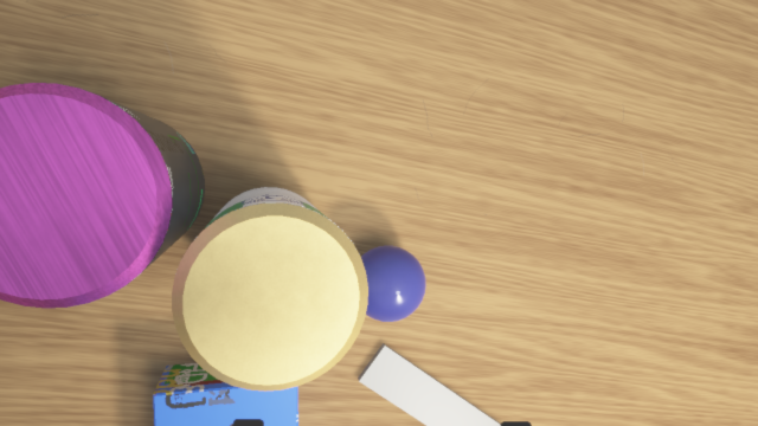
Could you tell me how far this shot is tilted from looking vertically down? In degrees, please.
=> Approx. 14 degrees.
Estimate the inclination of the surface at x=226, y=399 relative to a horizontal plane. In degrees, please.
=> Approx. 0 degrees.
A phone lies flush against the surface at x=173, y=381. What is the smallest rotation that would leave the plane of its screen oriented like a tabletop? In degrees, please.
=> Approx. 90 degrees.
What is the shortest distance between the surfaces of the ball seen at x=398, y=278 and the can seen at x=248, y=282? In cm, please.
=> Approx. 1.4 centimetres.
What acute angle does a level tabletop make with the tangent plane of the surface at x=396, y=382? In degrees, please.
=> Approx. 0 degrees.
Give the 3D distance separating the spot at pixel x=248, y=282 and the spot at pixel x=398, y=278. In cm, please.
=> Approx. 11.1 centimetres.
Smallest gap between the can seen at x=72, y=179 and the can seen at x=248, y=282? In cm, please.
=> Approx. 0.8 centimetres.
